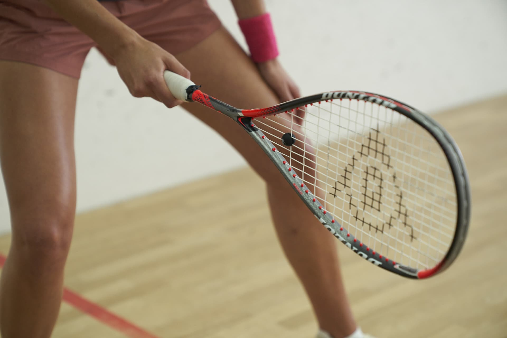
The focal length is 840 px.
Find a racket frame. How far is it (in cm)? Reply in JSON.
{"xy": [315, 202], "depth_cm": 112.4}
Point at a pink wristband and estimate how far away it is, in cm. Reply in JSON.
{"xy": [260, 37], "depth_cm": 134.1}
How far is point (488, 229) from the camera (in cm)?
184.1
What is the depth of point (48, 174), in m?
1.129
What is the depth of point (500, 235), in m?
1.792
